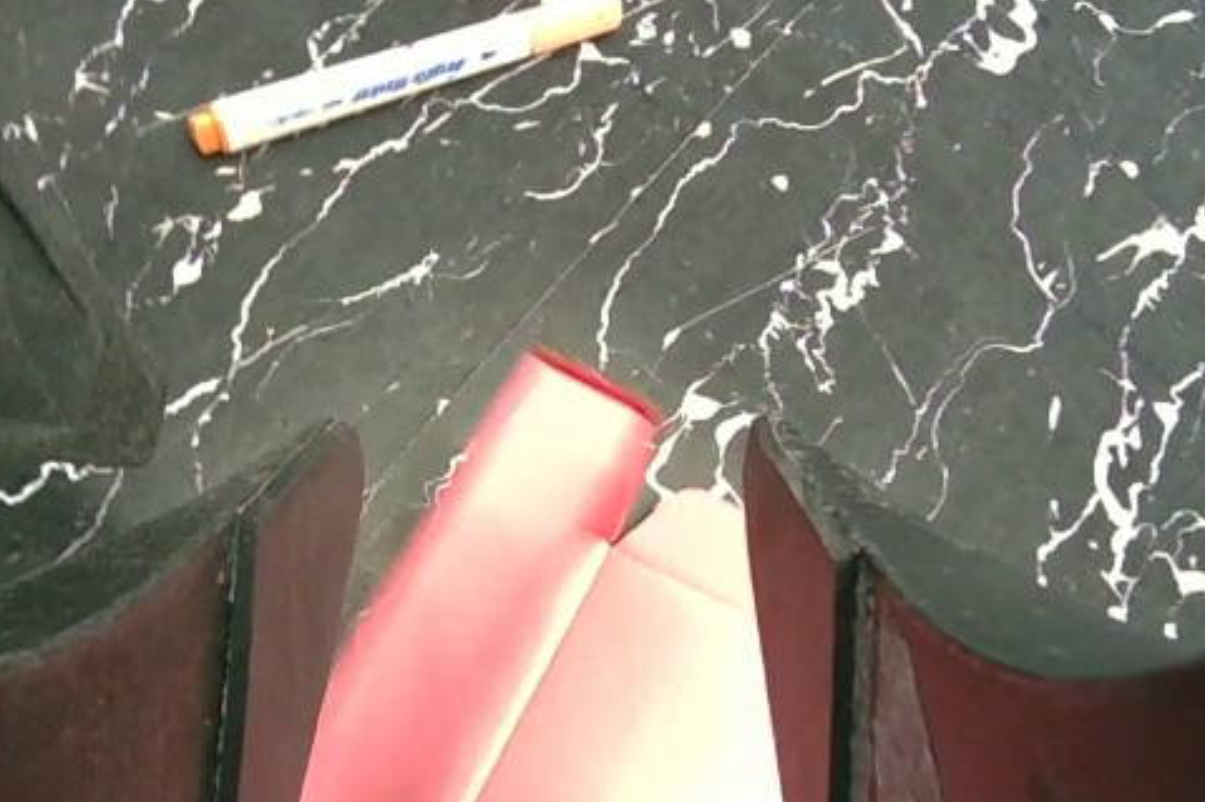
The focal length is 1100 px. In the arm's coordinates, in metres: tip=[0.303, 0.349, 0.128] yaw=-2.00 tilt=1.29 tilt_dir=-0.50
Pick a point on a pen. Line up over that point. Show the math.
Pen: pixel (285, 106)
Where the gripper would land: (506, 497)
Gap right in the image ≈ -0.047 m
Gap up in the image ≈ 0.113 m
Image right, in the arm's axes = (cos(yaw), sin(yaw)) = (cos(-2.00), sin(-2.00)) = (-0.416, -0.909)
Image up, in the arm's axes = (-sin(yaw), cos(yaw)) = (0.909, -0.416)
Move = gap right × image right + gap up × image up = -0.047 × (-0.416, -0.909) + 0.113 × (0.909, -0.416) = (0.122, -0.004) m
Target = tip + move = (0.303, 0.349) + (0.122, -0.004) = (0.425, 0.345) m
Length of the move = √(0.122² + (-0.004)²) = 0.122 m
Lined up before moving (within 0.02 m)? 0.122 ≥ 0.02, so no
